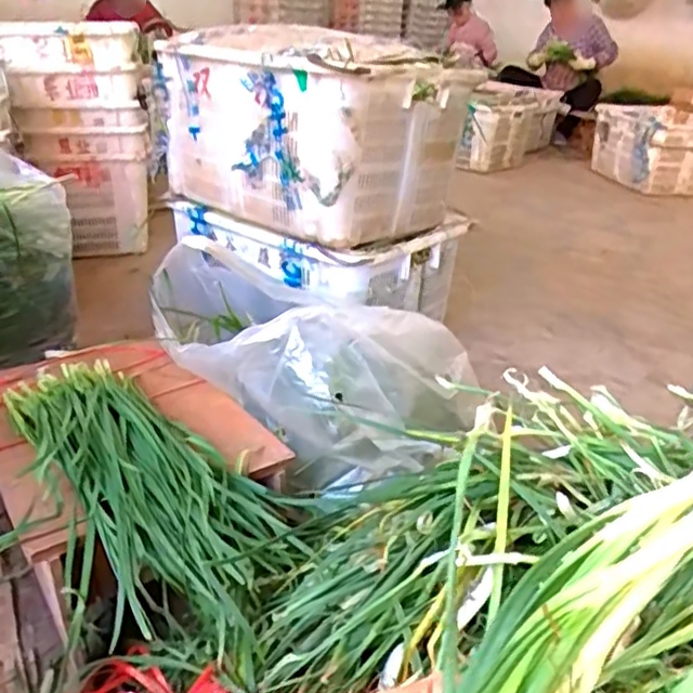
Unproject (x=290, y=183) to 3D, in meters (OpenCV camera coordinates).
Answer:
(-0.112, -0.328, 1.369)

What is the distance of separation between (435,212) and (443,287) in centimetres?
21.3

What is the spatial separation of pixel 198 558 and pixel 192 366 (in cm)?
40.3

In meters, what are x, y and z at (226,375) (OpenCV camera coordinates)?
(-0.177, 0.042, 1.006)

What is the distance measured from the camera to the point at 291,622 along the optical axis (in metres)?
0.701

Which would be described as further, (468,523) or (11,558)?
(11,558)

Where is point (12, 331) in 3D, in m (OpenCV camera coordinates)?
(-0.615, -0.027, 1.251)

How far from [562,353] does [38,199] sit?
4.314ft

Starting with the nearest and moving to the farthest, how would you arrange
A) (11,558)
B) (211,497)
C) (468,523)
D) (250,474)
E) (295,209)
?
(468,523) → (211,497) → (250,474) → (11,558) → (295,209)

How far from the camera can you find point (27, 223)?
46.43 inches

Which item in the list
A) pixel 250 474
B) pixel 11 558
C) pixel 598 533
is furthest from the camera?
pixel 11 558

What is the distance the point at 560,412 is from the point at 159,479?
46.9 cm

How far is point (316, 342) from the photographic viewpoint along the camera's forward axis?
947mm

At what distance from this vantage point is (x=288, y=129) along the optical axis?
1336mm

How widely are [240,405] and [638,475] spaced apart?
566 millimetres

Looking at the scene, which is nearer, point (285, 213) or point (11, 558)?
point (11, 558)

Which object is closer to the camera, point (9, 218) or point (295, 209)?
point (9, 218)

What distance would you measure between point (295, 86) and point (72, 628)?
38.62 inches

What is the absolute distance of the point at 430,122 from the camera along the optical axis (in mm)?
1407

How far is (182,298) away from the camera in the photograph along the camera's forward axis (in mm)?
1321

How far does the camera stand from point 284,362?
0.922 meters

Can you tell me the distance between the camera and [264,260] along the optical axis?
1.545m

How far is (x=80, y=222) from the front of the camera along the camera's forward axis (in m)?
2.054
